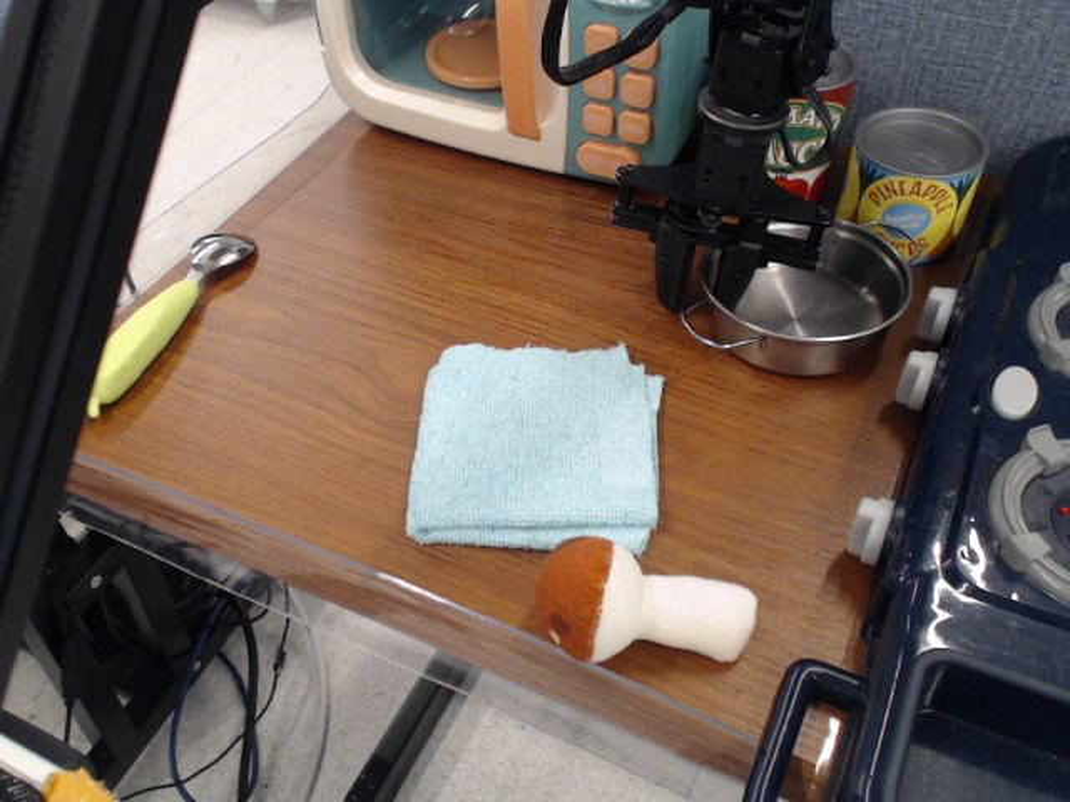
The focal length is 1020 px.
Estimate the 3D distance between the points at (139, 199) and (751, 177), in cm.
33.4
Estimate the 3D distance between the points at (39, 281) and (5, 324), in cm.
0.9
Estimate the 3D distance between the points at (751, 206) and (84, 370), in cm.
35.0
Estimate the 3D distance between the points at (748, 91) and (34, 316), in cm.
33.9
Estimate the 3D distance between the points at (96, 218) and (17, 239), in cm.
1.3
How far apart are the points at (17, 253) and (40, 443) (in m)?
0.034
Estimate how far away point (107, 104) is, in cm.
16.2
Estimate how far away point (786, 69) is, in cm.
42.9
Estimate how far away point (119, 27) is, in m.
0.158
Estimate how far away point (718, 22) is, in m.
0.432
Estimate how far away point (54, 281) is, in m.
0.165
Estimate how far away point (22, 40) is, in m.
0.160
